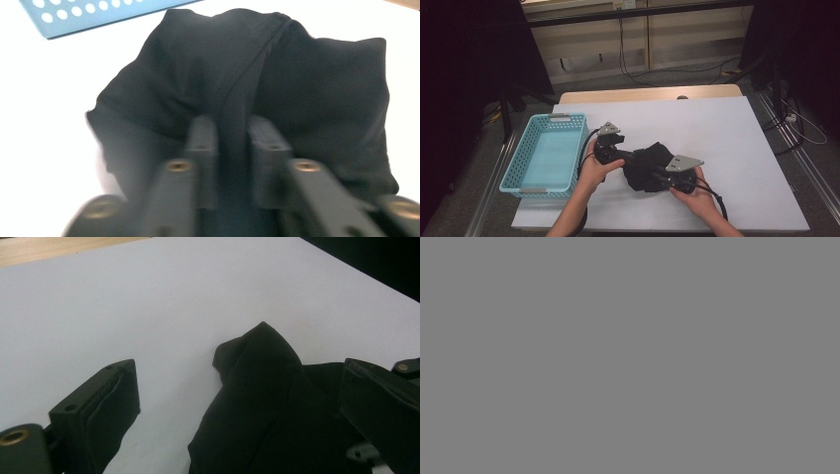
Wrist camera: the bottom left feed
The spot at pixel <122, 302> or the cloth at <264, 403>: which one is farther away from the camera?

The spot at pixel <122, 302>.

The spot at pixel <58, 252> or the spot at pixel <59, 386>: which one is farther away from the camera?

The spot at pixel <58, 252>.

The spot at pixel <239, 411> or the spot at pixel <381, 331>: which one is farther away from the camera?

The spot at pixel <381, 331>.

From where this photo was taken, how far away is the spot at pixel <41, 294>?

Approximately 243 millimeters.

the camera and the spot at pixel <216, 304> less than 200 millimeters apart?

No.

